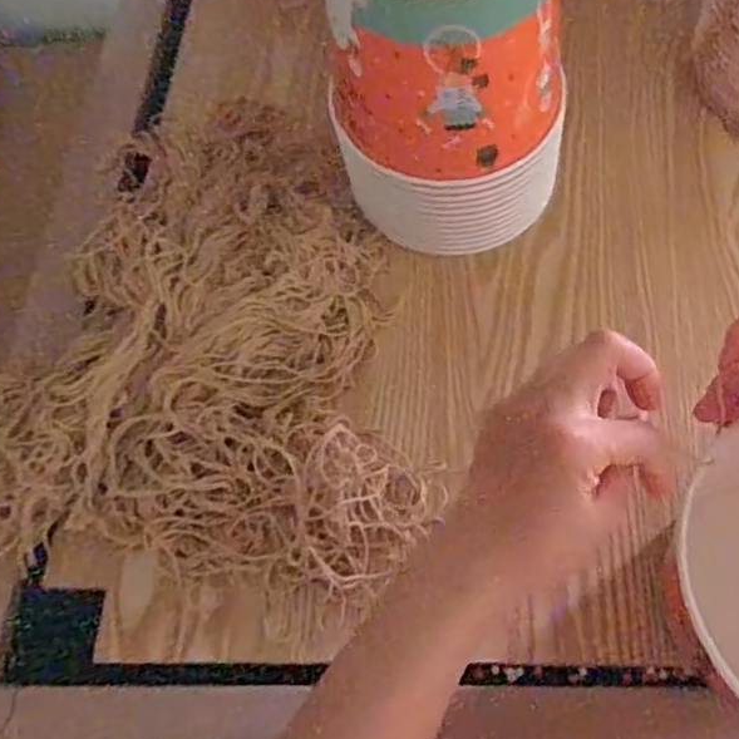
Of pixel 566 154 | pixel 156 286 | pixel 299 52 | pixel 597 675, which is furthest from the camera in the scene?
pixel 299 52

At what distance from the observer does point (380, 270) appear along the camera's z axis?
0.535 metres

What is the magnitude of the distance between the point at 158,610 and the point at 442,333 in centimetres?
25.0

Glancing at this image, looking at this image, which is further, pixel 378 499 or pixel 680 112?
pixel 680 112

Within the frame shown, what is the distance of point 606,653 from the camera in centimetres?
43.0

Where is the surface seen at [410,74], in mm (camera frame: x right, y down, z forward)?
(24, -163, 391)

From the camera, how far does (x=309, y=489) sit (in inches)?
17.64

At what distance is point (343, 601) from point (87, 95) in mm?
1025

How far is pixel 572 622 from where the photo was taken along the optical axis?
1.428 feet

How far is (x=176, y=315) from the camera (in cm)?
48.4

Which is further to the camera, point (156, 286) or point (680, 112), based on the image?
point (680, 112)

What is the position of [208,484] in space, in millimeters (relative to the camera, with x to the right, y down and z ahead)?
(-94, 69, 467)

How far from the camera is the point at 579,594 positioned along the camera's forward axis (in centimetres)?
43.8

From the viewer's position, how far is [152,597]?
18.70 inches

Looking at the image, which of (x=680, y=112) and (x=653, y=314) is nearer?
(x=653, y=314)

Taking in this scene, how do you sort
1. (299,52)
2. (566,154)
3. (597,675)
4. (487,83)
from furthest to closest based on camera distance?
(299,52) → (566,154) → (597,675) → (487,83)

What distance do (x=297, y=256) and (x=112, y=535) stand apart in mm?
210

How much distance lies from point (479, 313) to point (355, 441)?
0.425 ft

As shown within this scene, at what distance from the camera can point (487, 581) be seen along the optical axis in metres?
0.450

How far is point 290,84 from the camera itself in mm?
610

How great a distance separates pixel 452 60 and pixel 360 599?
12.65 inches

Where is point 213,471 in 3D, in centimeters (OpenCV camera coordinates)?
(-9.2, 6.1, 46.7)

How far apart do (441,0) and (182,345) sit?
262mm
